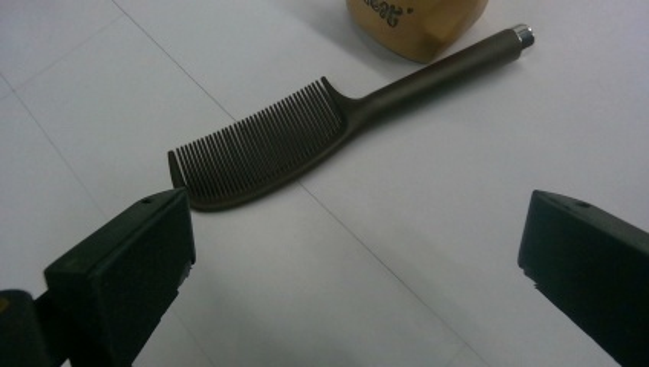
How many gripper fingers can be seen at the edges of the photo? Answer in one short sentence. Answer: There are two gripper fingers in view.
For my depth test, please say which of the comb @ column 260, row 150 and the spot at pixel column 167, row 72 is the farther object. Answer: the spot at pixel column 167, row 72
From this vantage point, how far off is the spot at pixel column 23, row 240? Answer: about 0.188 metres
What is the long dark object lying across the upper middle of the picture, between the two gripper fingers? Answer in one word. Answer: Comb
The spot at pixel column 541, row 240 and the spot at pixel column 29, row 115: how much farther off is the second one? Answer: about 0.131 metres
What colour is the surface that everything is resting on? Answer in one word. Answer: White
